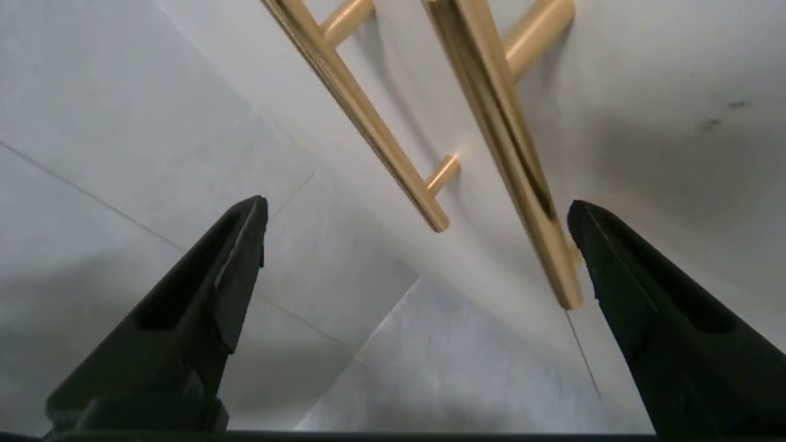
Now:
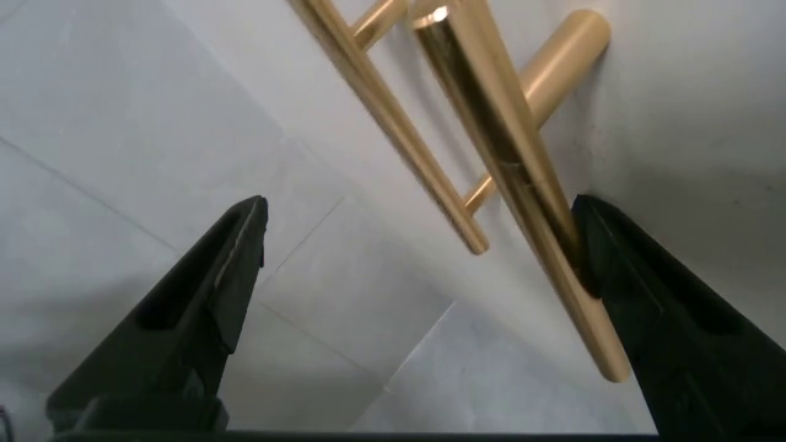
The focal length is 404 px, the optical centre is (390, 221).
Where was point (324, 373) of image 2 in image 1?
[296, 346]
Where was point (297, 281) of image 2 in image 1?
[268, 258]
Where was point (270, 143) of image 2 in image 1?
[238, 119]
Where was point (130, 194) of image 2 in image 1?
[93, 171]
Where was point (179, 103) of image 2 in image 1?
[142, 77]
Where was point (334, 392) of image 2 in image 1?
[306, 364]
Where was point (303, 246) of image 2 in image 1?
[273, 222]
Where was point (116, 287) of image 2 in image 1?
[81, 266]
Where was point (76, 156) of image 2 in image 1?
[32, 131]
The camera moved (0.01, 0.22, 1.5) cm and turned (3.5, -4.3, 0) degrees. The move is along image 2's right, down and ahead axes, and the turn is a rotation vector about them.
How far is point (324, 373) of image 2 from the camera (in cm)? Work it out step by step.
In image 1: (296, 346)
Lens distortion: small
Corrected for the turn = (296, 346) rotated by (-3.5, 4.3, 0) degrees = (326, 372)
Disparity in x = 326 − 324 = 2 px, too small to triangulate
Estimated depth ≈ 72.8 cm
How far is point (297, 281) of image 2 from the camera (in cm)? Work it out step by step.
In image 1: (268, 258)
Lens distortion: small
Corrected for the turn = (268, 258) rotated by (-3.5, 4.3, 0) degrees = (300, 282)
Disparity in x = 300 − 297 = 3 px, too small to triangulate
Estimated depth ≈ 61.9 cm
